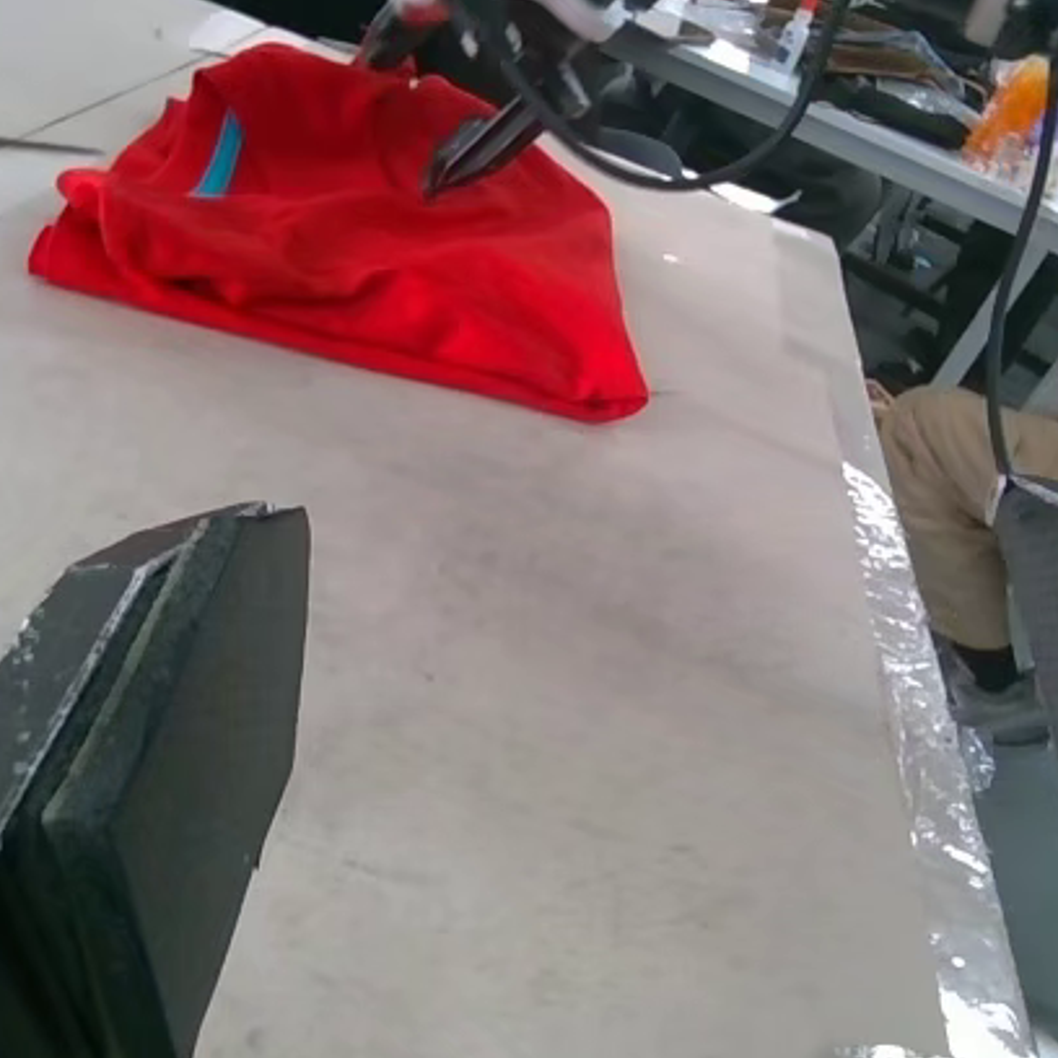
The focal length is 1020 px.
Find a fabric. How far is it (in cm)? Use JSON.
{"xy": [268, 216], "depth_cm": 35.9}
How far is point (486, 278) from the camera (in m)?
0.36
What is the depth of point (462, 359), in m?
0.34
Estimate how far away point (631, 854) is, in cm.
21.8
